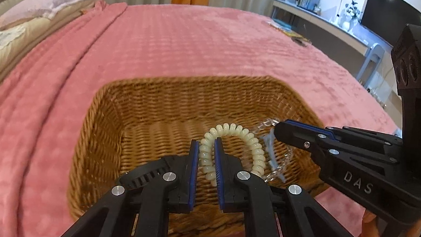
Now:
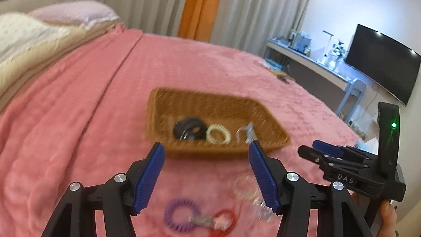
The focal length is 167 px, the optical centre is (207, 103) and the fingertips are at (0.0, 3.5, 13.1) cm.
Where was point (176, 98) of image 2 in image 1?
[144, 93]
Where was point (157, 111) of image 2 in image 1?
[105, 126]
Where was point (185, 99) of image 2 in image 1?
[160, 94]
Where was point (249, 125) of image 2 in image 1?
[273, 123]
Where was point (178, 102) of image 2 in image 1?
[148, 100]
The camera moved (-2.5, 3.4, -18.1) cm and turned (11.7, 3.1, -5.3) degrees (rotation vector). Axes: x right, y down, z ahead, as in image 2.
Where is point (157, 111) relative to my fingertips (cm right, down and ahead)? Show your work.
In image 1: (105, 126)
Lens distortion: too large to triangulate
Depth by eye ≈ 32.5 cm
Right of the camera ≈ -10.0 cm
Down from the camera ≈ 1.7 cm
Offset = (right, down, depth) - fingertips = (-10.0, 1.7, 32.5) - (0.0, 3.5, 13.1) = (-10.0, -1.8, 19.4) cm
Between the fingers? no
